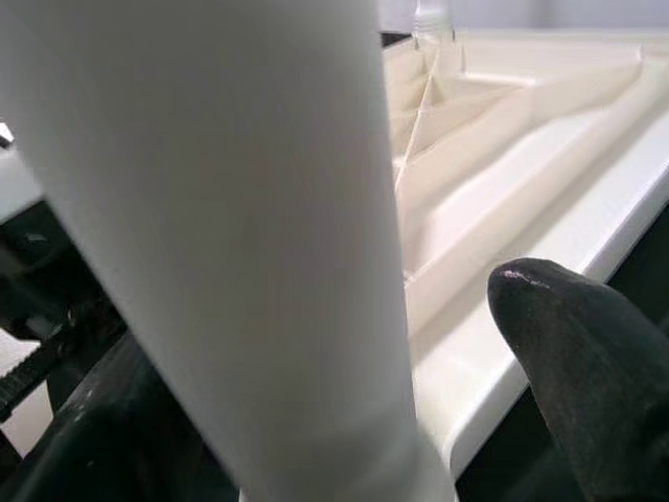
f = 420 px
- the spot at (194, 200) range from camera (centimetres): 6
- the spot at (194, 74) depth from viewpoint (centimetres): 5
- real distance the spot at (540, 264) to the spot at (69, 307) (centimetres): 13
